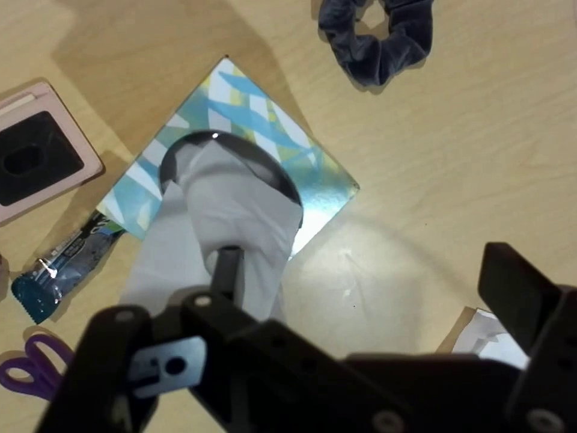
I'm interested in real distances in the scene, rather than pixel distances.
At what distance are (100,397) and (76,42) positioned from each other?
0.324 m

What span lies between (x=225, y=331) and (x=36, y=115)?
0.312 metres

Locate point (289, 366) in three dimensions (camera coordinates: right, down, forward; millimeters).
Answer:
(0, 29, 84)

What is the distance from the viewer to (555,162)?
0.432m

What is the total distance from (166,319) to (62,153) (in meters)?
0.287

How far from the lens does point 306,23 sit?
0.352m

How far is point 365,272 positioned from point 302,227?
19.1 centimetres

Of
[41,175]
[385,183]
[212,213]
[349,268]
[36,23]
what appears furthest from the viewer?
[349,268]

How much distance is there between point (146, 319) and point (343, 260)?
13.41 inches

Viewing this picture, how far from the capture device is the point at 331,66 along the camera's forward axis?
366 mm

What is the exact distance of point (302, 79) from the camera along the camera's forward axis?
367 mm

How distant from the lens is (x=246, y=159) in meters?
0.244

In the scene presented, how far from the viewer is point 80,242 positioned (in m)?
0.359

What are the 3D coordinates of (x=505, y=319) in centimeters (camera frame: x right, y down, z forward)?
(7.1, 3.3, 14.5)

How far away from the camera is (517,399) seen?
0.245 ft

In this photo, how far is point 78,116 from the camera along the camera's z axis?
349mm

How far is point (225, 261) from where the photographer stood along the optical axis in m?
0.139

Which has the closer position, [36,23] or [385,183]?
[36,23]

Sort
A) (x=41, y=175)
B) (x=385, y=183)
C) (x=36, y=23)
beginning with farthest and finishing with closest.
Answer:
(x=385, y=183), (x=41, y=175), (x=36, y=23)

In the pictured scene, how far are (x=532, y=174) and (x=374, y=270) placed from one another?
0.180 metres

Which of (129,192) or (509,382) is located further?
(129,192)

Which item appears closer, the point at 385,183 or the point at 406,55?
the point at 406,55

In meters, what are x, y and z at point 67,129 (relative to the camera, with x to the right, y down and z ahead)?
(-0.174, -0.068, 0.344)
